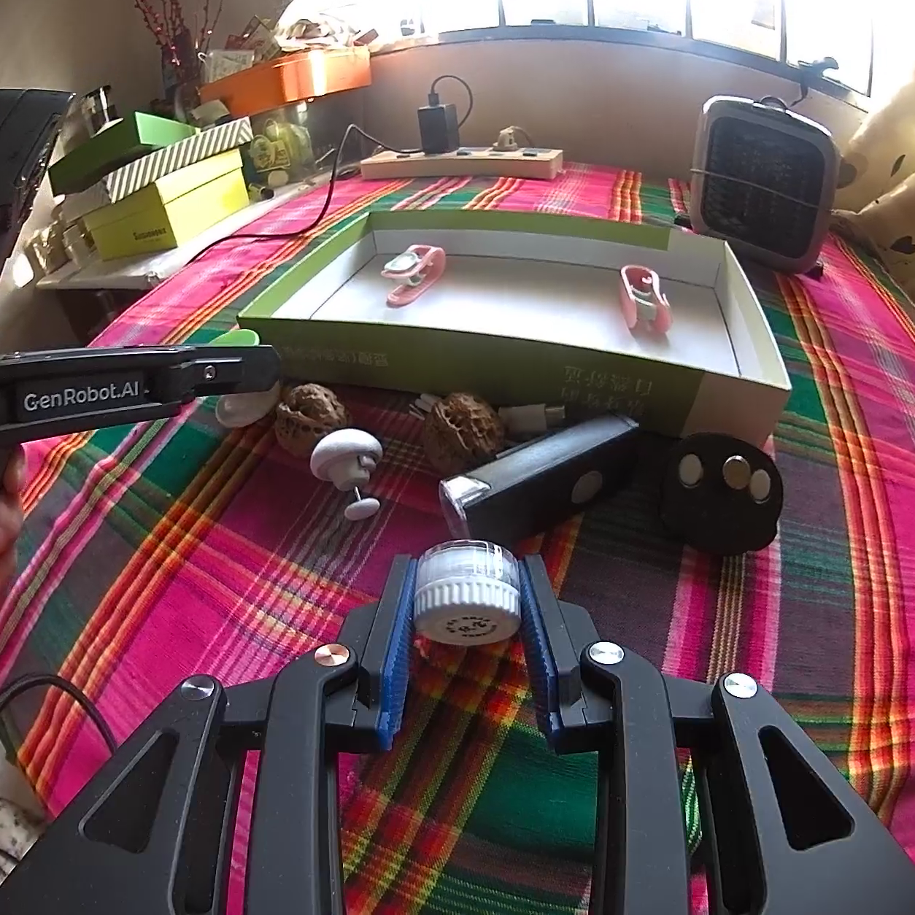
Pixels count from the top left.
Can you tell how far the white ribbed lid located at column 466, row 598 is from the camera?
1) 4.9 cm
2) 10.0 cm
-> 2)
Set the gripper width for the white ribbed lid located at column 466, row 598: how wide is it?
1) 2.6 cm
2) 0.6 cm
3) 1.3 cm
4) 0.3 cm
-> 1)
